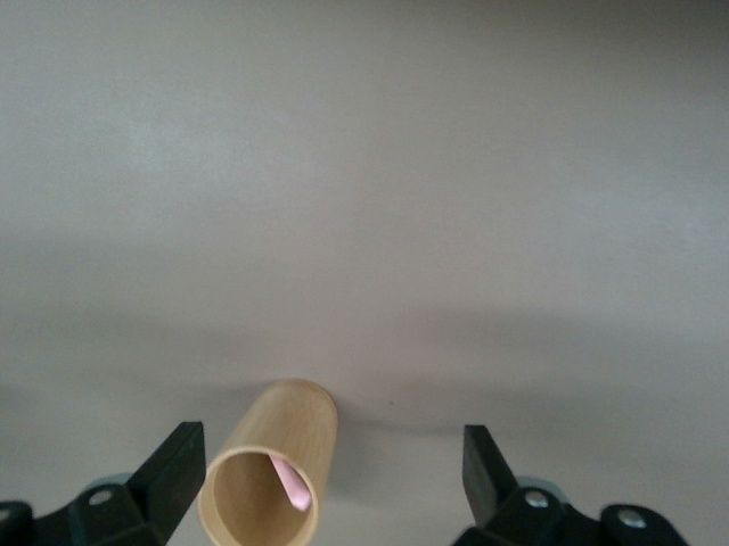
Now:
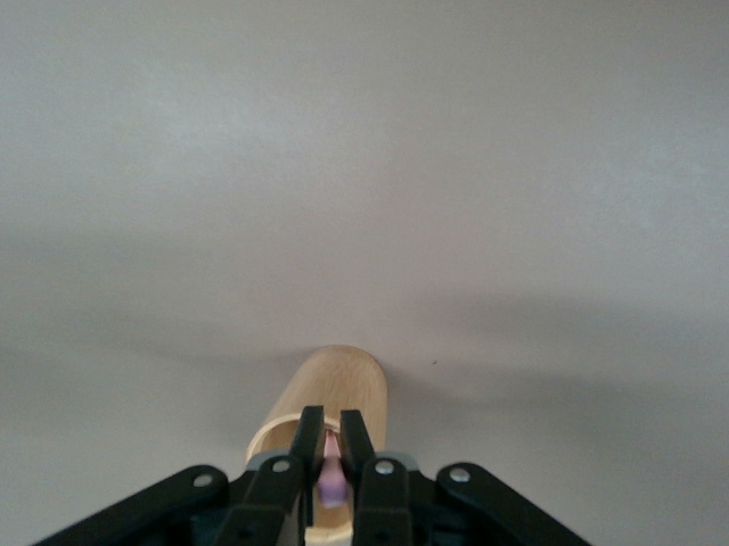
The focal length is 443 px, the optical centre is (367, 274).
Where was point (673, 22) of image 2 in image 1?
[596, 116]
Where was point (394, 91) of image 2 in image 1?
[359, 163]
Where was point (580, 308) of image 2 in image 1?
[520, 357]
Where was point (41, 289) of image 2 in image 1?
[24, 330]
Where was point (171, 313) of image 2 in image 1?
[149, 355]
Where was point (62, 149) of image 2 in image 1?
[51, 202]
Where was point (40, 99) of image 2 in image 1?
[33, 156]
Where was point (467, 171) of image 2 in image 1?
[422, 234]
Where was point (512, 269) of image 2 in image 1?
[461, 321]
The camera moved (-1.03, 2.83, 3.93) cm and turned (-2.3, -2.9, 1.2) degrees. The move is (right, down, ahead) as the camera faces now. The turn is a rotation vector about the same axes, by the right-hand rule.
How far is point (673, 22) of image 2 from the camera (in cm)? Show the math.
Match in image 1: (596, 116)
Lens distortion: small
Corrected for the turn = (596, 116) rotated by (2.3, 2.9, -1.2) degrees = (625, 86)
Shift in y = 86 - 22 = 64 px
Pixels from centre = 86 - 274 = -188 px
Depth = (focal length · move down - pixels from centre · move ahead) / shift = (443 · 2.83 - (-188) · 3.93) / 64 = (1253.69 - (-738.84)) / 64 = 1992.53 / 64 = 31.1 cm
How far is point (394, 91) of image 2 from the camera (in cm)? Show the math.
Match in image 1: (359, 163)
Lens distortion: small
Corrected for the turn = (359, 163) rotated by (2.3, 2.9, -1.2) degrees = (379, 144)
Shift in y = 144 - 91 = 53 px
Pixels from centre = 144 - 274 = -130 px
Depth = (focal length · move down - pixels from centre · move ahead) / shift = (443 · 2.83 - (-130) · 3.93) / 53 = (1253.69 - (-510.9)) / 53 = 1764.59 / 53 = 33.3 cm
